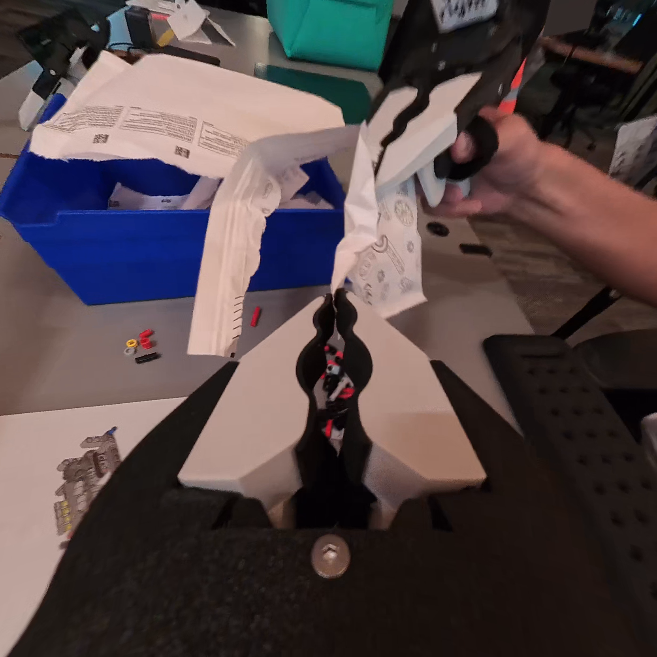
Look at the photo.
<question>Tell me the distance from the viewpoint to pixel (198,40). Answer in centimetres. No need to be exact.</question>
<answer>90 centimetres</answer>
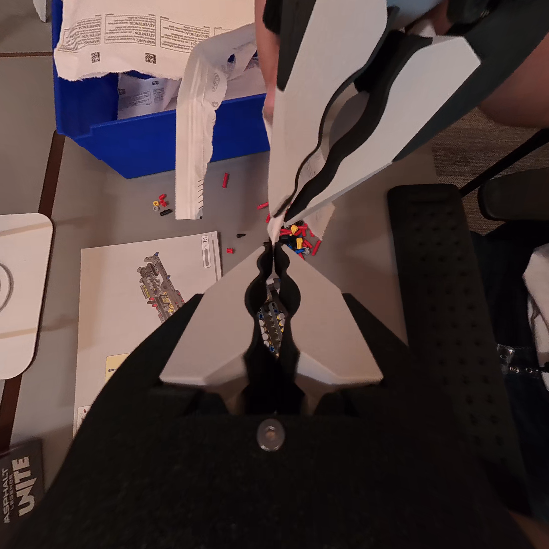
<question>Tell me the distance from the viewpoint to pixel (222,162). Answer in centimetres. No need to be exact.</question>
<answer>36 centimetres</answer>
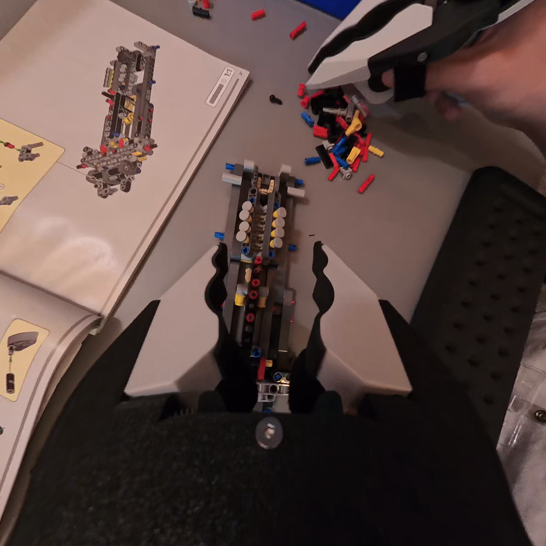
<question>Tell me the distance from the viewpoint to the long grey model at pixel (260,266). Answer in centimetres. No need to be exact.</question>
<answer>17 centimetres</answer>
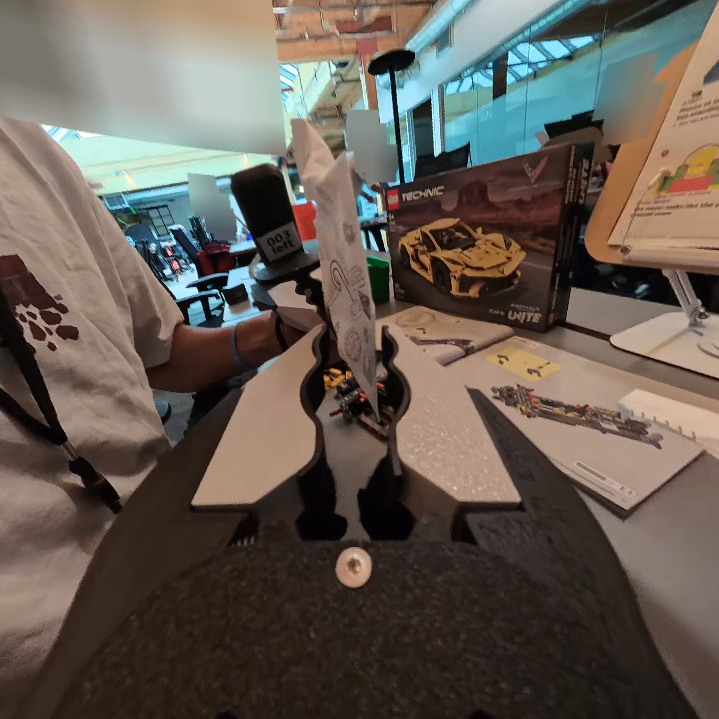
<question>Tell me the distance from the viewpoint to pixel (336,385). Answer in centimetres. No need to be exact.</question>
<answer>47 centimetres</answer>
